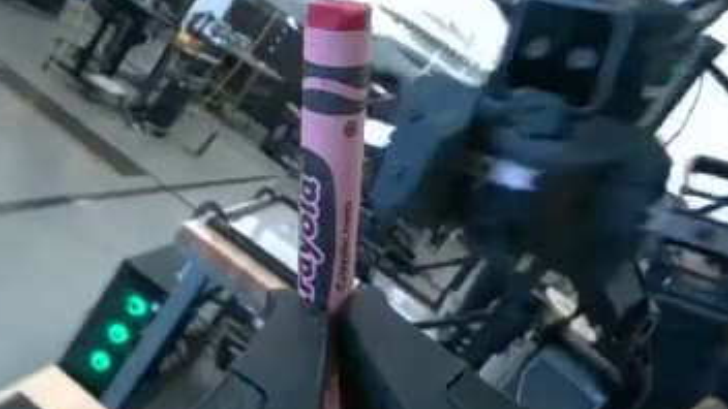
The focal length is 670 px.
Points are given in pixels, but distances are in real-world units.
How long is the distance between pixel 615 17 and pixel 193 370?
93.81 inches

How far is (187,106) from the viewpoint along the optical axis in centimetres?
543.9

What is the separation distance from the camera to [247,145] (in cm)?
560.5

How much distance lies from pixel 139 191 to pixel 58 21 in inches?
79.93

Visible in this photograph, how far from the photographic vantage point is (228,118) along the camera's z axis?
5.501 m

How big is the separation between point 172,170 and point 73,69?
1.290 m

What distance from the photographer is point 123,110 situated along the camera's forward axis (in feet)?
17.766

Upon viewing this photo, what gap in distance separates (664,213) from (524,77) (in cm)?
7.9

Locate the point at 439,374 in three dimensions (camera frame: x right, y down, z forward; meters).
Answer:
(0.008, 0.019, 0.075)

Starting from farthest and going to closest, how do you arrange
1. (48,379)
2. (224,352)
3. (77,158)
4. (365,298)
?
(77,158), (224,352), (48,379), (365,298)

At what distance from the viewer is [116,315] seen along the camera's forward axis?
2.102 m

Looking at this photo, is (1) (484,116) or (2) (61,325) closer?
(1) (484,116)

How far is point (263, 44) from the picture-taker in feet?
17.590

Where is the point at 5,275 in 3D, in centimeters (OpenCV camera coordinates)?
(-141.5, 28.3, 247.5)

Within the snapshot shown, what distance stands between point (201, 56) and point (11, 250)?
3031 millimetres

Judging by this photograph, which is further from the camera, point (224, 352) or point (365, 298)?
point (224, 352)

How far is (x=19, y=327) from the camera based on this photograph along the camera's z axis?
2.244 metres

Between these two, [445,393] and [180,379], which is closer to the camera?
[445,393]

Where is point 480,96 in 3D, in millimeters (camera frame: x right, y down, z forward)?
(48, -45, 290)

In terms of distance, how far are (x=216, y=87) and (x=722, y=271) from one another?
541.0 cm

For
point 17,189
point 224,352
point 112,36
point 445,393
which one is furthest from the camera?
point 112,36

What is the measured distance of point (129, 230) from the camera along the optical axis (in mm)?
3720

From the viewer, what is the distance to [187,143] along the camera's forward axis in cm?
561.6
